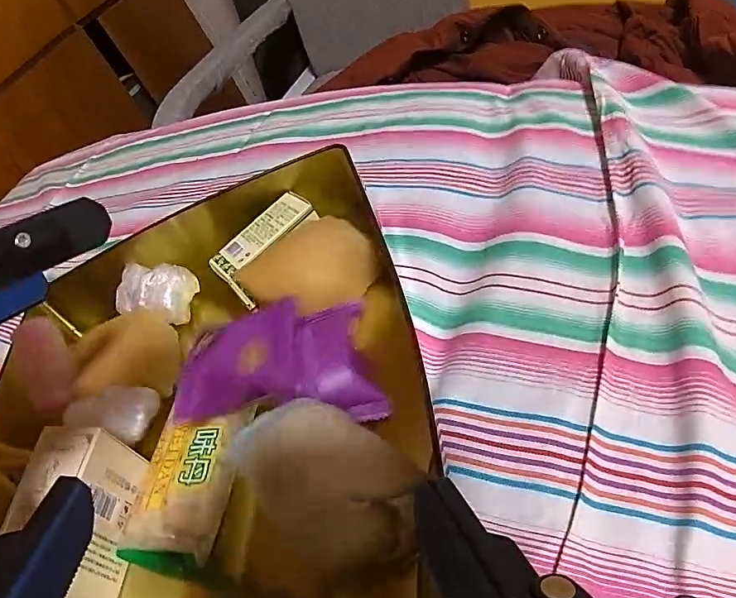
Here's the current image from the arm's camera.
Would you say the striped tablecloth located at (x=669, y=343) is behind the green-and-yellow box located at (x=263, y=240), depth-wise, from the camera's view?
No.
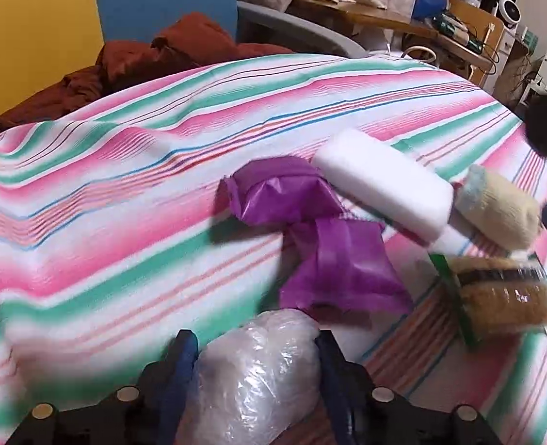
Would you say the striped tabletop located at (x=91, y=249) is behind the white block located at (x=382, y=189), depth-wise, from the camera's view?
No.
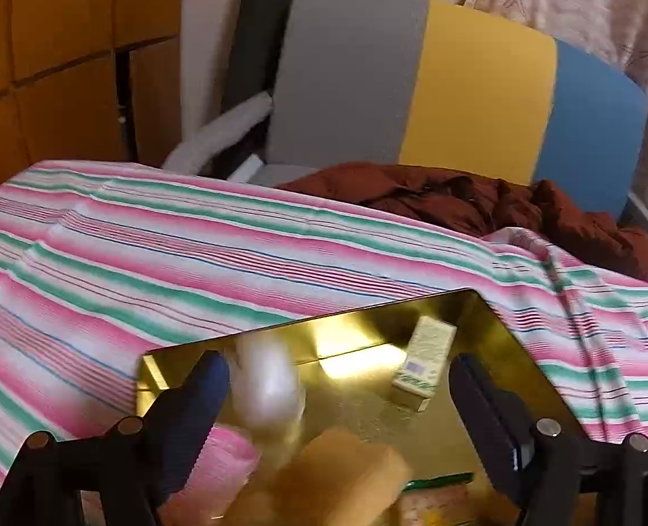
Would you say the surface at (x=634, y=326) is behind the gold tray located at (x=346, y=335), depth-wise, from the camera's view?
Yes.
